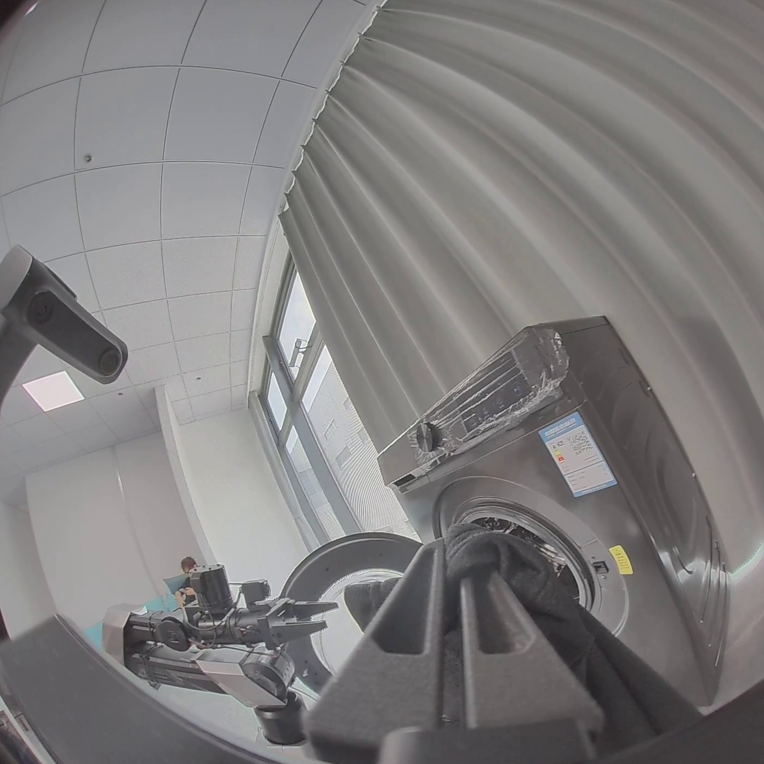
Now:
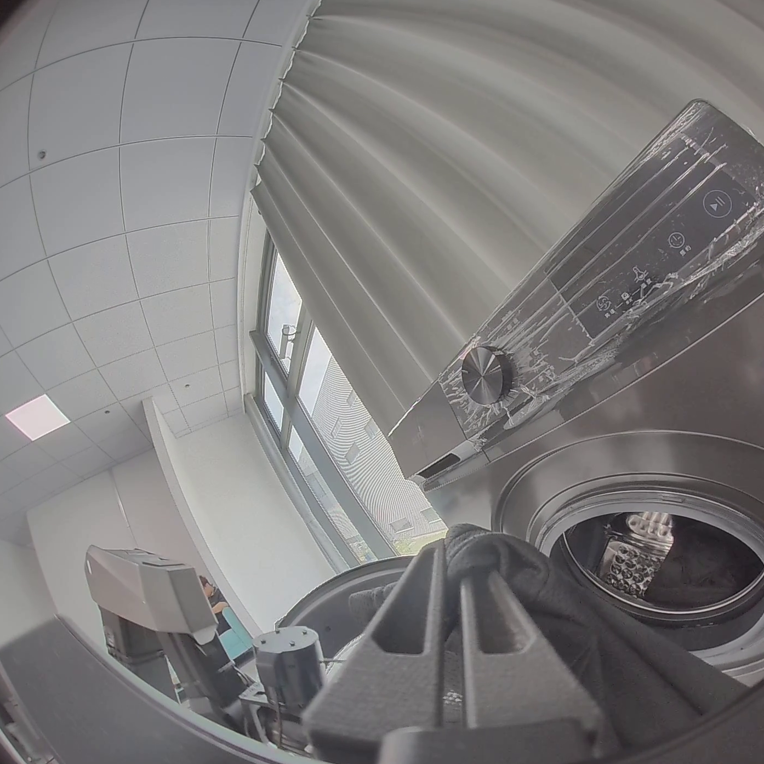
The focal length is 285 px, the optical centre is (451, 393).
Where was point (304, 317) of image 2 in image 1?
[316, 335]
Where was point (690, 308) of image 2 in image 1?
[504, 429]
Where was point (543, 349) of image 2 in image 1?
[450, 431]
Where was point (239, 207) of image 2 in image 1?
[267, 228]
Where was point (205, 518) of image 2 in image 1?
[201, 503]
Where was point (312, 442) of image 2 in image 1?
[310, 443]
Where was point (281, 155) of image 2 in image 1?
[308, 190]
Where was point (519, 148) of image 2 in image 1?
[493, 250]
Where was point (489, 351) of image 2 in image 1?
[428, 426]
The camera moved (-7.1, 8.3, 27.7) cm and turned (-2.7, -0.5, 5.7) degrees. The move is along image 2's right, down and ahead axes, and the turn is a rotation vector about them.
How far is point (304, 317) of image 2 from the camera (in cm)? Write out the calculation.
Match in image 1: (316, 335)
Lens distortion: too large to triangulate
Depth ≈ 192.9 cm
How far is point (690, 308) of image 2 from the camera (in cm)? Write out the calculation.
Match in image 1: (504, 429)
Lens distortion: too large to triangulate
Depth ≈ 15.1 cm
